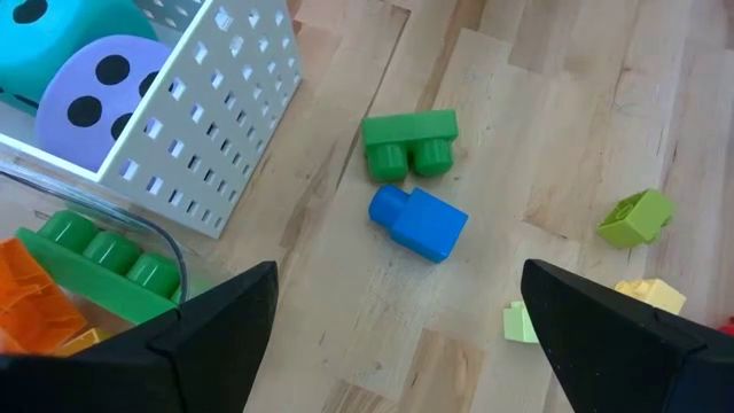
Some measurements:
(1) Based on the photo, which is closer to the gripper's fingertips: the blue plastic building brick seen at 424,223 or the green plastic building brick seen at 416,135?
Solution: blue plastic building brick
(2) up or down in the image to move the gripper away from the yellow brick seen at 650,291?
Solution: up
(3) The green plastic building brick seen at 416,135 stays put; if you carried the yellow brick seen at 650,291 there, would you move it right or left across the image?
Solution: left
